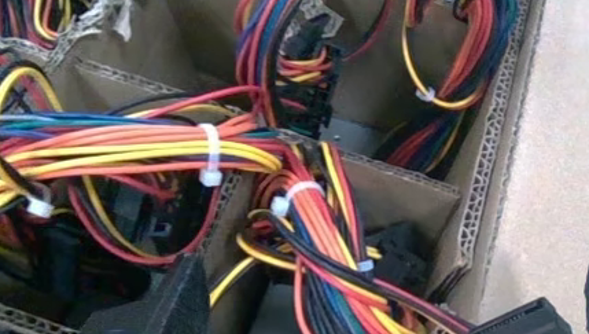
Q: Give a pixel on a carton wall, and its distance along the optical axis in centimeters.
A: (468,298), 18.7 cm
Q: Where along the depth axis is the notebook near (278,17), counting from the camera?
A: Not visible.
